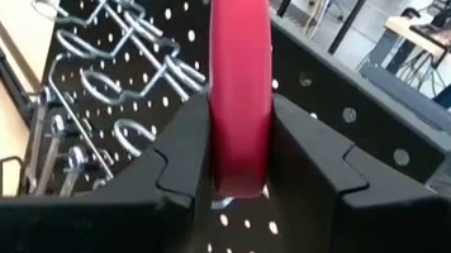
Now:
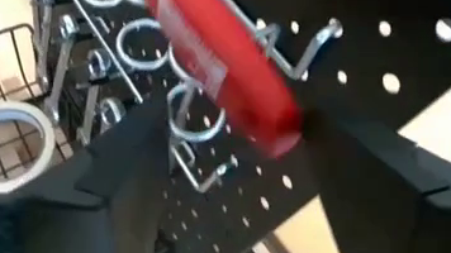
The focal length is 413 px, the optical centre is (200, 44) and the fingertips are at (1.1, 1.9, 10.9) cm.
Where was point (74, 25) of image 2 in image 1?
[83, 157]
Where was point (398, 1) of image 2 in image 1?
[365, 136]
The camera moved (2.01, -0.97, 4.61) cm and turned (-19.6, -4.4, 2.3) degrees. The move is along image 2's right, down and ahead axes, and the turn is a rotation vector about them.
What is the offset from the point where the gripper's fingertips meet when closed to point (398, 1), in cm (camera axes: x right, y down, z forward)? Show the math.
Match in image 1: (365, 136)
Lens distortion: small, but the point shifts too little to triangulate reliably
Estimated depth ≈ 12.4 cm
Right of the camera = (x − centre x) × depth / focal length = (398 − 200) × 12.4 / 413 = 5.9 cm
Down from the camera = (y − centre y) × depth / focal length = (1 − 44) × 12.4 / 413 = -1.3 cm
Offset = (right, down, depth) − fingertips = (5.9, -1.3, 12.4) − (1.1, 1.9, 10.9) = (4.8, -3.2, 1.5) cm
If I closed now, would that point be between the fingertips? no
